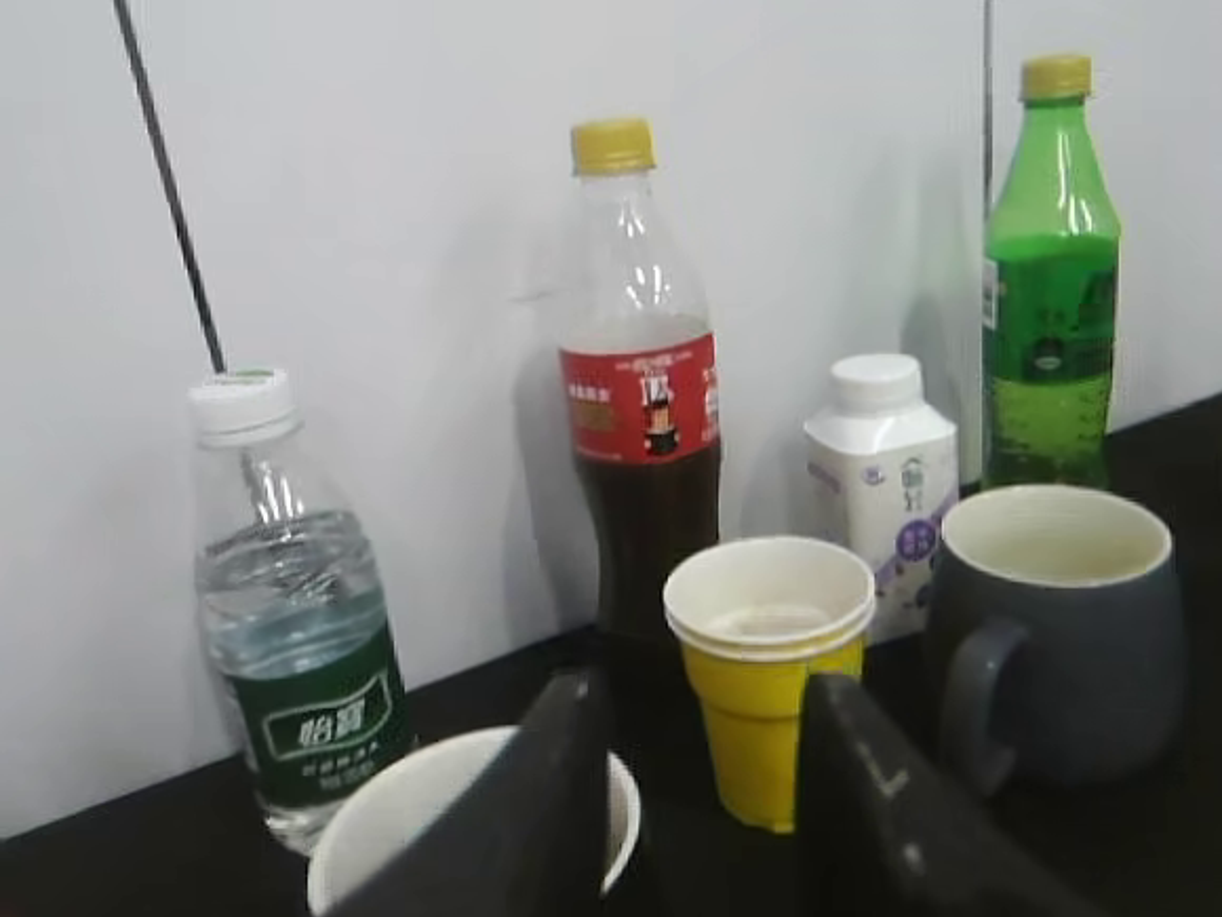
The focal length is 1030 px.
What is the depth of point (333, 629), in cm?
35.2
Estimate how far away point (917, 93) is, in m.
0.530
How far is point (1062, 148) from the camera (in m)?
0.470
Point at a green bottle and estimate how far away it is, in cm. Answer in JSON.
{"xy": [1050, 268], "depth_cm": 47.3}
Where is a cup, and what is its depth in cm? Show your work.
Location: (765, 612)
Edge pixels: (725, 806), (782, 538)
Span in the image = √((782 - 725)² + (806 - 538)²) = 274 px
True span ≈ 9.9 cm
Distance = focal length × true span / span in the image = 1030 × 9.9 / 274 = 37.2 cm
